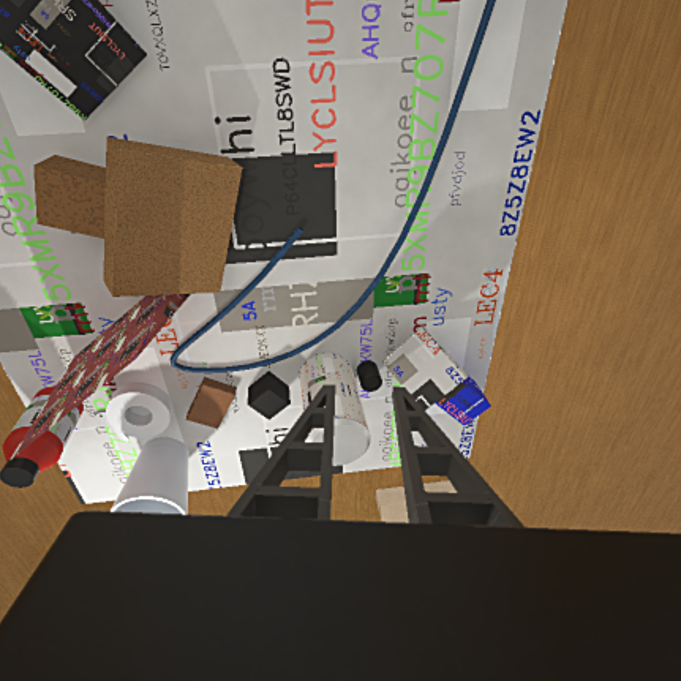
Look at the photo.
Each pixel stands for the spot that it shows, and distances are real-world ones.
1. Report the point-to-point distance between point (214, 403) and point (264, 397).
Approximately 6.8 cm.
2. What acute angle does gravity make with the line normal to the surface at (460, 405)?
Approximately 0°.
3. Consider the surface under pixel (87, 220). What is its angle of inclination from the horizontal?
Approximately 0°.
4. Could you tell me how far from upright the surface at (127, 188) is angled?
Approximately 61°.
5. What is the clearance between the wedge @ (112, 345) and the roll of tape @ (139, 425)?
Approximately 3.1 cm.
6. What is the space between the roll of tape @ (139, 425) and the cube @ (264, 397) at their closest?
Approximately 9.5 cm.
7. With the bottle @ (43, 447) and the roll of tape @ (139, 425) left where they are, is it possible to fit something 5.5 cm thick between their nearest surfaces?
No.
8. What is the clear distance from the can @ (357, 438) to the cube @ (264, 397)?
Approximately 1.5 cm.
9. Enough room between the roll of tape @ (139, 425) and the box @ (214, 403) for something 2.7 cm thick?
No.
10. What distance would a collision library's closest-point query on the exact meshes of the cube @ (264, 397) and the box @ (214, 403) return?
Approximately 1.4 cm.
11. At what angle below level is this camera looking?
Approximately 56°.
